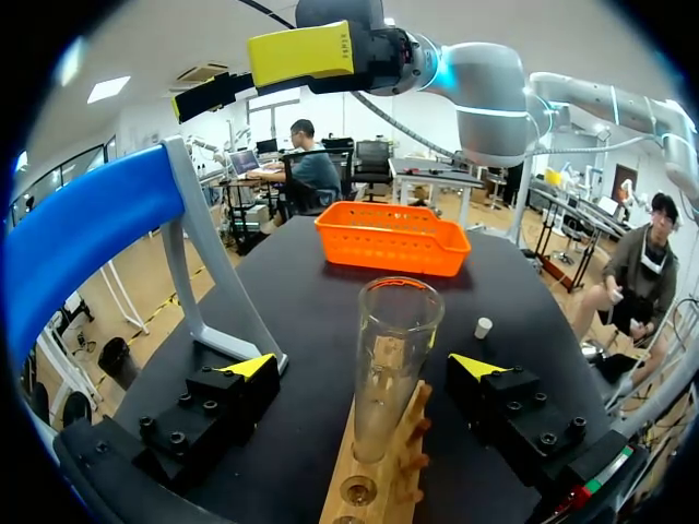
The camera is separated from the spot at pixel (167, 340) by 27.0 centimetres.
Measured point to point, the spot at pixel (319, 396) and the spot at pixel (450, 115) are 543.9 centimetres apart.
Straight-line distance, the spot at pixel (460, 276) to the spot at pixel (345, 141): 201.3 centimetres.
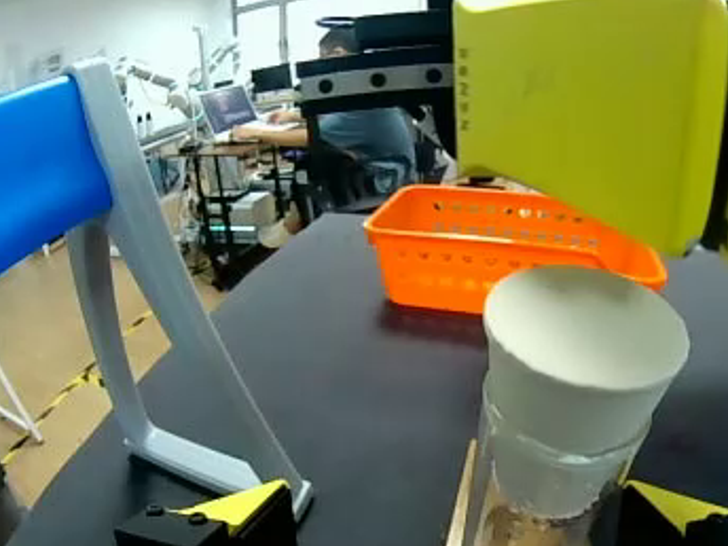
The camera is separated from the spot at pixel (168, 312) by 20.3 centimetres.
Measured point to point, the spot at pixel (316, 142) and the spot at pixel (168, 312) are 126.0 centimetres apart.
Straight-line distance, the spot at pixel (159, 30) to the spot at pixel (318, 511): 594.6 centimetres.
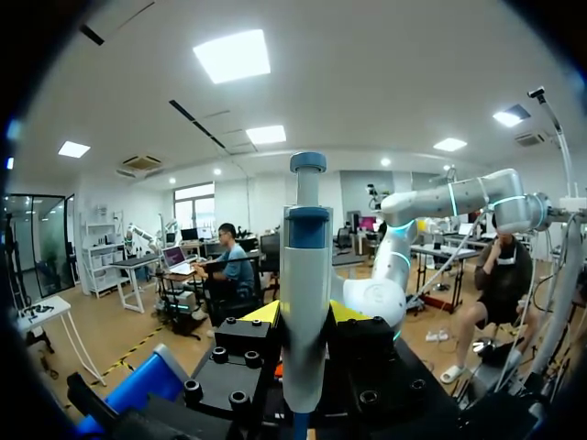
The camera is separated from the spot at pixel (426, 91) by 151.6 centimetres.
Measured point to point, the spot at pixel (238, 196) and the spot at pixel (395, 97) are 467.5 centimetres apart.
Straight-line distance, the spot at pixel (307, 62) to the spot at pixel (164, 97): 153.6 centimetres.
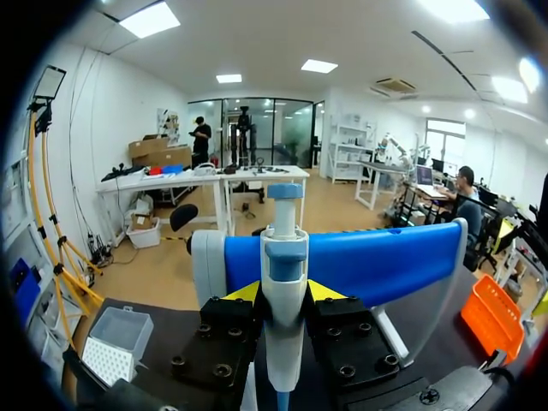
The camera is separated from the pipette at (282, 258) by 7.7 centimetres.
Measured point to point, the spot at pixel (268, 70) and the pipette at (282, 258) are 441.4 centimetres apart.
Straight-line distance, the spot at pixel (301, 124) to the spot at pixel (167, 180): 495.3 centimetres.
